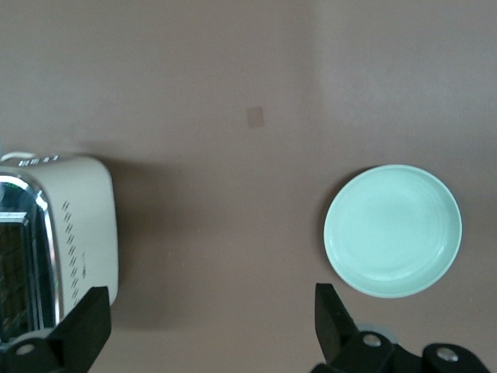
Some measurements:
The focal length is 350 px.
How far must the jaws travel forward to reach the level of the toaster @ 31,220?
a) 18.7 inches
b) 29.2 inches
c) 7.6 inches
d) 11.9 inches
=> c) 7.6 inches
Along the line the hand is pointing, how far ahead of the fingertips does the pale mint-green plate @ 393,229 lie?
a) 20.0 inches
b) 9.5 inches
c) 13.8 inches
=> c) 13.8 inches
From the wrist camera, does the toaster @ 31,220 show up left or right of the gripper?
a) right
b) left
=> b) left
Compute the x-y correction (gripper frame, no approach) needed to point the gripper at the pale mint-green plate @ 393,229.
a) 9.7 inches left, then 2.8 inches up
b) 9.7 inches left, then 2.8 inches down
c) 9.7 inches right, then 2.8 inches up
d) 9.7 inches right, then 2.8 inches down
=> d) 9.7 inches right, then 2.8 inches down
